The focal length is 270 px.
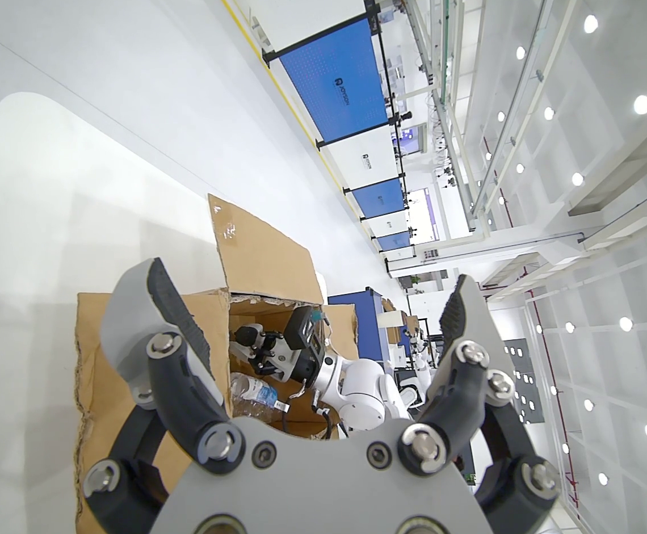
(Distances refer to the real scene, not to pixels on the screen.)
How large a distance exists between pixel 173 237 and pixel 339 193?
4.275 meters

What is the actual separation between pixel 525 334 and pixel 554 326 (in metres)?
0.756

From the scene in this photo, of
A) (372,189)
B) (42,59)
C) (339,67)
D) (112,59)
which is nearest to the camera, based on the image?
(42,59)

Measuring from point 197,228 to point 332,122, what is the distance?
3468 millimetres

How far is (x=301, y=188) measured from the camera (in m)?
2.974

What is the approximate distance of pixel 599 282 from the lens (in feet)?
16.569

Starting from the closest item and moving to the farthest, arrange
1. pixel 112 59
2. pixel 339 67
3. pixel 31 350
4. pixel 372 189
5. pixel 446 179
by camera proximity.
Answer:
pixel 31 350, pixel 112 59, pixel 339 67, pixel 372 189, pixel 446 179

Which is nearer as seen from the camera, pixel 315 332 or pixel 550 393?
pixel 315 332

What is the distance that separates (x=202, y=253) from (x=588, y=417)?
8925 mm

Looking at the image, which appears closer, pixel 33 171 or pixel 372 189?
pixel 33 171

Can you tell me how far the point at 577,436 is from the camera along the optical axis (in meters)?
6.348

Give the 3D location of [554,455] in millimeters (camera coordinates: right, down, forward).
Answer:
(6234, 5074, 6782)

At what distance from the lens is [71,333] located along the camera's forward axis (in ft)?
0.879

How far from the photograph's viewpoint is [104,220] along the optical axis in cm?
32.4

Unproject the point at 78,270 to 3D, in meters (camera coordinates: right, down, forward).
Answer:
(-0.271, 0.004, 0.286)

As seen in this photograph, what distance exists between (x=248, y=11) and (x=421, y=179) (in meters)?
5.331

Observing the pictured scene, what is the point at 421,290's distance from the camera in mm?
7204

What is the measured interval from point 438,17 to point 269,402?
26.892ft

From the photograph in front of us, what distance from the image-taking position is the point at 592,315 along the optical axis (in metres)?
5.400

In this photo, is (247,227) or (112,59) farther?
(112,59)

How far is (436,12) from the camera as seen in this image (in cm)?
561.2

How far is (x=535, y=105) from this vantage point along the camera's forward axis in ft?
13.746

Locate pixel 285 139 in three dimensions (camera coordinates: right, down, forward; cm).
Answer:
(-39.1, -131.9, 279.5)
